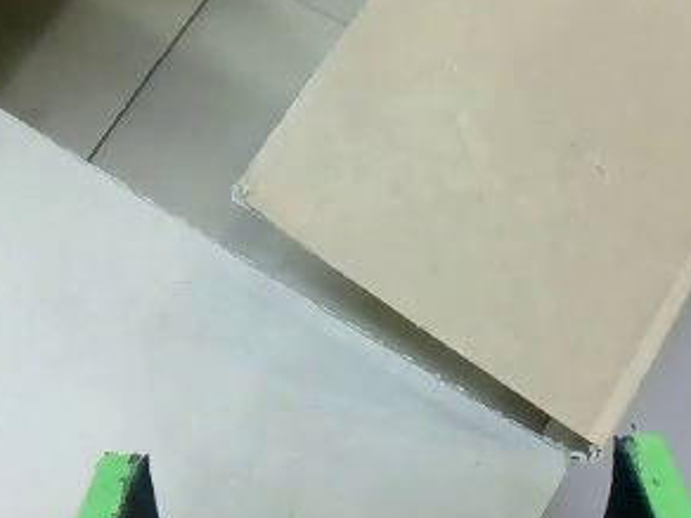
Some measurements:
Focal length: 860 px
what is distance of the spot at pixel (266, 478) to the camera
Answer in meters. Roughly 0.231m from the viewpoint.
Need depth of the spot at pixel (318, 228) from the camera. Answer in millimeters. I'd say 214mm.
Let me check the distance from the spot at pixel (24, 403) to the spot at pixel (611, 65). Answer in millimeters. Around 196mm, point to point.
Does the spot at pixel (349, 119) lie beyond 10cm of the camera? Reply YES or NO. YES
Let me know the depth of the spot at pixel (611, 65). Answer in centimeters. That's 23.1cm.
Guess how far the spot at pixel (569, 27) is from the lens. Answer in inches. Estimated at 9.0in.
